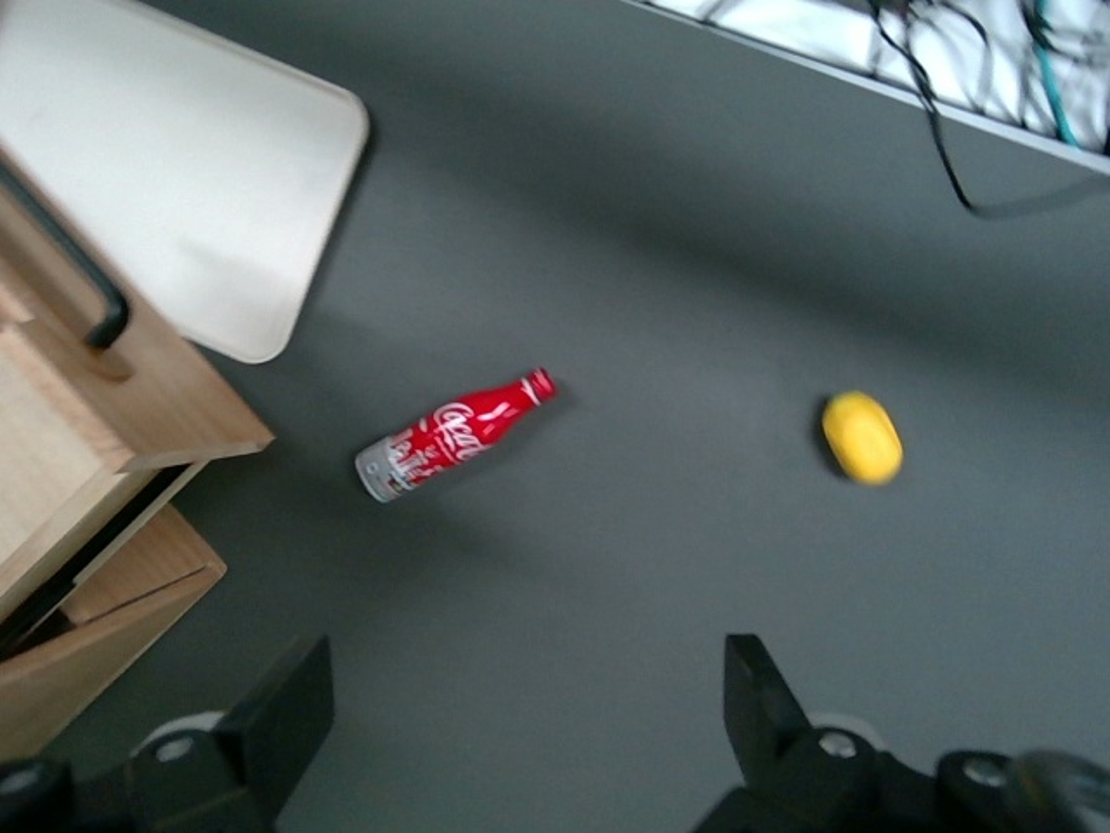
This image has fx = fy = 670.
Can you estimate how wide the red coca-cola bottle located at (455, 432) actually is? Just about 0.051 m.
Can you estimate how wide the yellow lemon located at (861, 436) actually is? It's about 0.056 m across.
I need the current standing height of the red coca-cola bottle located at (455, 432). I'd say 0.050 m.
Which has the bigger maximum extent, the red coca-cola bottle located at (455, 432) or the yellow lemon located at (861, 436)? The red coca-cola bottle is larger.
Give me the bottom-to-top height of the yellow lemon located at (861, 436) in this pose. It stands 0.040 m high.
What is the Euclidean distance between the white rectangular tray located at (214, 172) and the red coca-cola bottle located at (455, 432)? Close to 0.349 m.
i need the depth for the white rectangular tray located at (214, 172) Its depth is about 0.638 m.
